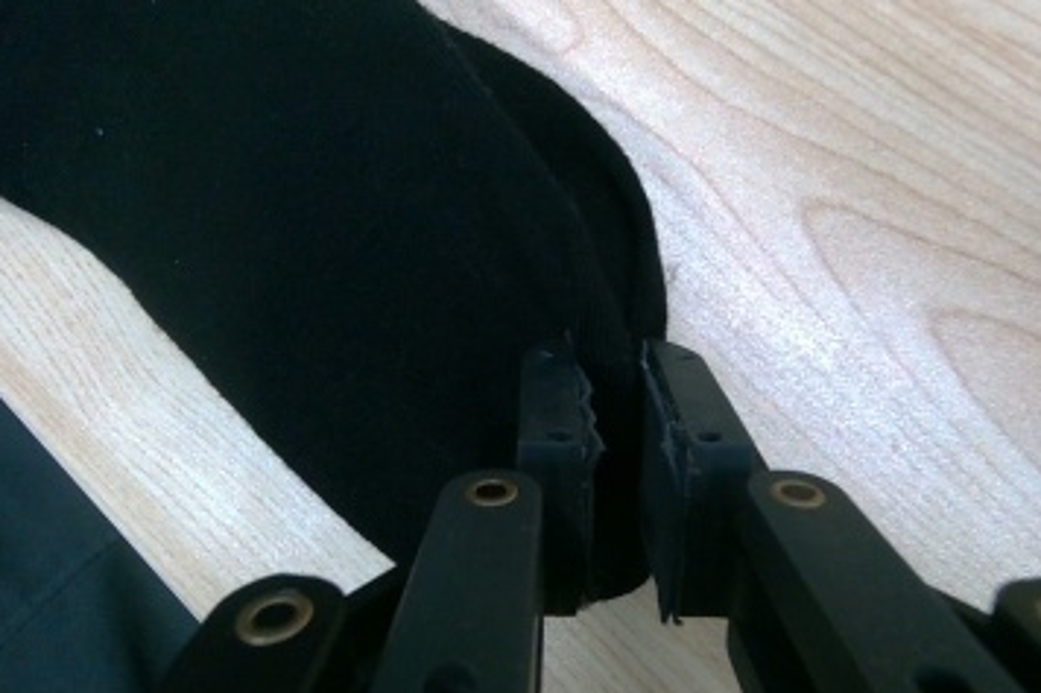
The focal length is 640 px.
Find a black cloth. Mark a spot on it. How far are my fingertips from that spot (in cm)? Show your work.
Where the fingertips would meet: at (604, 387), depth ≈ 11.2 cm
Black cloth: at (355, 200), depth ≈ 11.7 cm
Ahead = object depth - fingertip depth = 11.7 - 11.2 = 0.5 cm
Right of the fingertips ≈ -4.5 cm
Down from the fingertips ≈ -3.4 cm
Distance = √(ahead² + right² + down²) = √(0.5² + (-4.5)² + (-3.4)²) = 5.7 cm
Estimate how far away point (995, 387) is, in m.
0.107
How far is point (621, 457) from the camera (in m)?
0.096
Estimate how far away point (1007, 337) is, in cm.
10.8
